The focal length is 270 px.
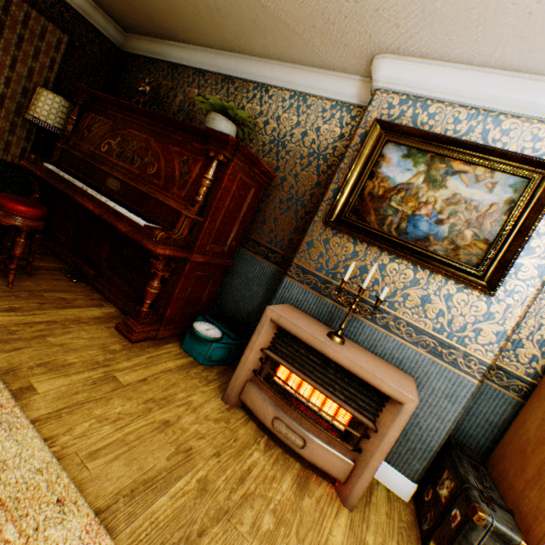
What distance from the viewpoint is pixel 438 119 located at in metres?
2.22

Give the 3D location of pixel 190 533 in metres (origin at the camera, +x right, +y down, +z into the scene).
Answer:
(-0.39, 1.25, 1.30)

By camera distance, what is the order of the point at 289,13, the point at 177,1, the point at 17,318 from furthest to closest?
the point at 177,1 → the point at 289,13 → the point at 17,318

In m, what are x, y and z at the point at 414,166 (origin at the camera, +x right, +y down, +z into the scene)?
(1.18, -0.88, 2.26)

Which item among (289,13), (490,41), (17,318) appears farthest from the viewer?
(289,13)

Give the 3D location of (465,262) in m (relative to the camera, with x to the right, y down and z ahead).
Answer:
(1.47, -0.07, 2.08)

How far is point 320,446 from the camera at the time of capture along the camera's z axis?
76.4 inches

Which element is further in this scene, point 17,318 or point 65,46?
point 65,46

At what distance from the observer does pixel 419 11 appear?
1.84m

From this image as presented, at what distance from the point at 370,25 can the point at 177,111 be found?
2.76 m

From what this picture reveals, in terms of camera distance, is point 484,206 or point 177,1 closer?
point 484,206

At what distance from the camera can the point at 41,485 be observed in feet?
3.87

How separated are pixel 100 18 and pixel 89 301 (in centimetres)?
418

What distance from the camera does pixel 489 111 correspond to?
2088 millimetres

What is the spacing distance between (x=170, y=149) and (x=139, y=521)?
287 cm

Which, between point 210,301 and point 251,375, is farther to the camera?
point 210,301

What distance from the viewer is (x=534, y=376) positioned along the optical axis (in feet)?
7.04

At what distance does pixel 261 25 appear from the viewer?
268 cm

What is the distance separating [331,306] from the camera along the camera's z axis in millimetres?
2492

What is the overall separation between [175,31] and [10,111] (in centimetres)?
244

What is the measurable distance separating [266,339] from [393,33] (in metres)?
2.56

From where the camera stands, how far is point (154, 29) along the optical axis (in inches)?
146

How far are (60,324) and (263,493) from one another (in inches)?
80.2
